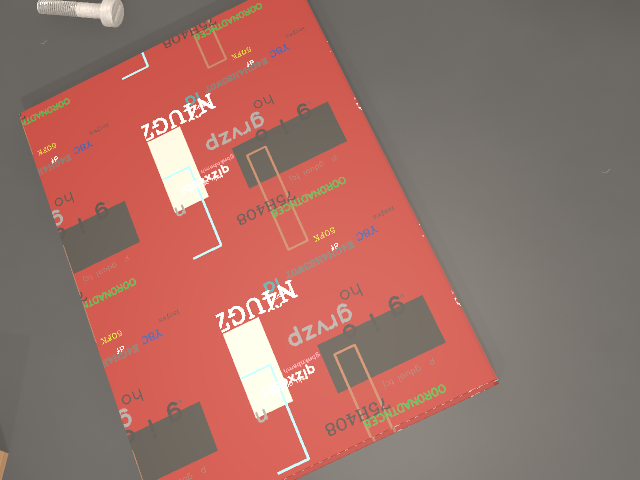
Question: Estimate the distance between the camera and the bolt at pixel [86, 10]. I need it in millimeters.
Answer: 569 millimetres from the camera.

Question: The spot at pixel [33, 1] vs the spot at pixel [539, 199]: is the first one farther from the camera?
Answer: yes

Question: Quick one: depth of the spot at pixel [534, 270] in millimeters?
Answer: Roughly 477 millimetres from the viewpoint.

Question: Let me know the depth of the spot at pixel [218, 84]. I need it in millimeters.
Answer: The spot at pixel [218, 84] sits about 536 millimetres away.

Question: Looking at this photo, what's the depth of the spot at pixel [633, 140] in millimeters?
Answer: 489 millimetres or so.

